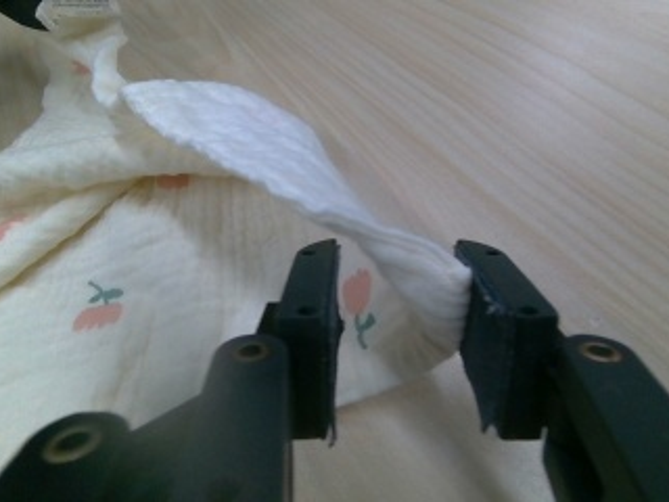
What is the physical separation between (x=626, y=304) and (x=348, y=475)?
0.094m

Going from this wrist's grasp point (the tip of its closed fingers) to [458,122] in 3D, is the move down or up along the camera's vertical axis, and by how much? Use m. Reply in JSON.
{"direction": "up", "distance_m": 0.060}

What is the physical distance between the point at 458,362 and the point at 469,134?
0.334ft

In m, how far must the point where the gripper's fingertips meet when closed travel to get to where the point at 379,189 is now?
0.070

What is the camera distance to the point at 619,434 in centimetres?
5.1

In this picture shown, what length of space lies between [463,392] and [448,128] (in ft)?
0.362

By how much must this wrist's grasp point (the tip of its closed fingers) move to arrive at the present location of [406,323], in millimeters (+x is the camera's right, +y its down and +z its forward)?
(5, 13, 12)

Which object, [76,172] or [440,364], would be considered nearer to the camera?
[440,364]

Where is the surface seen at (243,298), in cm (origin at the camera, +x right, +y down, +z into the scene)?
(-3.0, 1.5, 15.1)

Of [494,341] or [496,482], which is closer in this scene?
[494,341]

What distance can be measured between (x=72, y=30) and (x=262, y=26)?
0.327 ft

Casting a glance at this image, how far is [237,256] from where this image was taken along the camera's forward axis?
166mm

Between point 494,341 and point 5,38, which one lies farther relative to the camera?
point 5,38

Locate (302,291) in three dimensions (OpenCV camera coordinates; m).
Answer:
(-0.006, 0.007, 0.081)

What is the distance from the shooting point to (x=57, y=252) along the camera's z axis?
186 millimetres

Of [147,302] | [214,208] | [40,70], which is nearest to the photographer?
[147,302]

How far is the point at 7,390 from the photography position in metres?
0.147

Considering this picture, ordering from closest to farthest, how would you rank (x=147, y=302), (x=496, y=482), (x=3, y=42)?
1. (x=496, y=482)
2. (x=147, y=302)
3. (x=3, y=42)

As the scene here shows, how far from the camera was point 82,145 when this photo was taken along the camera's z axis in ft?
0.616

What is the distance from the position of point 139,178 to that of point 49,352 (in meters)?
0.078

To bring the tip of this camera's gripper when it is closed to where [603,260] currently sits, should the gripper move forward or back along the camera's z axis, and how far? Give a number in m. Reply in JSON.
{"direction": "forward", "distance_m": 0.027}

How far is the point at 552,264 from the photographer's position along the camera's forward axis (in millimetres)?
142

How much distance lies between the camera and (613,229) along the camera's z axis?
14.4 cm

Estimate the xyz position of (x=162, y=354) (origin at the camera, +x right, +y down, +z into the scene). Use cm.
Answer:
(-5.2, 3.1, 14.0)

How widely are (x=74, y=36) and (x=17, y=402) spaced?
0.565ft

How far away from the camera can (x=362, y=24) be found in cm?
24.8

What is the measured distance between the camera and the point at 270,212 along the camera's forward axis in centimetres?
17.6
